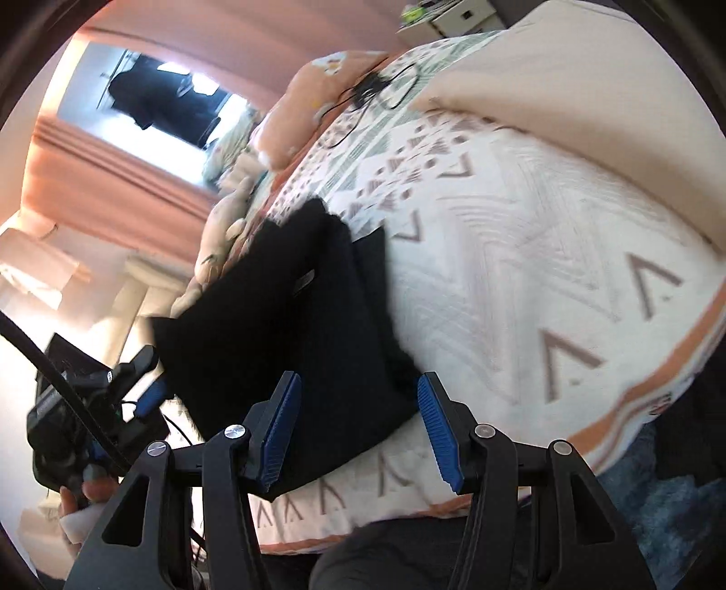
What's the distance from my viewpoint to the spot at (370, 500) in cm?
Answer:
The depth of the spot at (370, 500) is 25 centimeters.
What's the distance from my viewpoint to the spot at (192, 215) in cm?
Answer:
The depth of the spot at (192, 215) is 149 centimeters.
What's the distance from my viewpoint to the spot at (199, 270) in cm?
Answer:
The depth of the spot at (199, 270) is 129 centimeters.
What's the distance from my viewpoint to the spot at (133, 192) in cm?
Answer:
The depth of the spot at (133, 192) is 123 centimeters.
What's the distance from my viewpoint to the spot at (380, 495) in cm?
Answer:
The depth of the spot at (380, 495) is 24 centimeters.
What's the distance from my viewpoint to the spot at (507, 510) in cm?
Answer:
The depth of the spot at (507, 510) is 5 centimeters.
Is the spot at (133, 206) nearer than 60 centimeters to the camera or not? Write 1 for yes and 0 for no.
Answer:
0
